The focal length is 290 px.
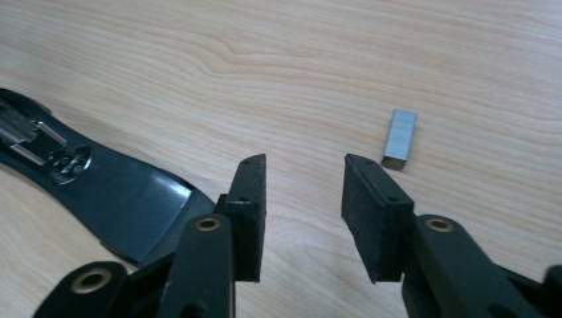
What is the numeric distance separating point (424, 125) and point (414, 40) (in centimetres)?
8.1

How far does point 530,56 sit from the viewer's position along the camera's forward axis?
19.1cm

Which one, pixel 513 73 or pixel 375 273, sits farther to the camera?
pixel 513 73

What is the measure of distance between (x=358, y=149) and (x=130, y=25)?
25.7cm

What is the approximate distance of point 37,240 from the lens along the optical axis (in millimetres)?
170

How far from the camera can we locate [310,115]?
0.190 meters

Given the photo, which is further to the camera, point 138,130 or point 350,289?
point 138,130

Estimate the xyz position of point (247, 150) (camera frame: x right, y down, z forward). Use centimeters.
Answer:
(-2.1, -0.5, 18.3)

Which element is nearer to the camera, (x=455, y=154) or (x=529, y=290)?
(x=529, y=290)

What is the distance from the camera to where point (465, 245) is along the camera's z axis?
0.059m

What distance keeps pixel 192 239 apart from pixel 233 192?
0.018 m

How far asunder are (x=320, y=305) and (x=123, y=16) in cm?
32.4

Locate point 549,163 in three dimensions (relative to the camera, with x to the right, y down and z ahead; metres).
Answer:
(0.141, 0.003, 0.150)

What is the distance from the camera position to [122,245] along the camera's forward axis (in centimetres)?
14.4

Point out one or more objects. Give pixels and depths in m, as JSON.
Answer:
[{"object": "staple strip", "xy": [400, 138], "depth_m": 0.160}]

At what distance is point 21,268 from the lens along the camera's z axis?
6.35 inches

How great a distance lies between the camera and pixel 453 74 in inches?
7.53

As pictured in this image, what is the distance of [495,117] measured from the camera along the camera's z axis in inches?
6.68
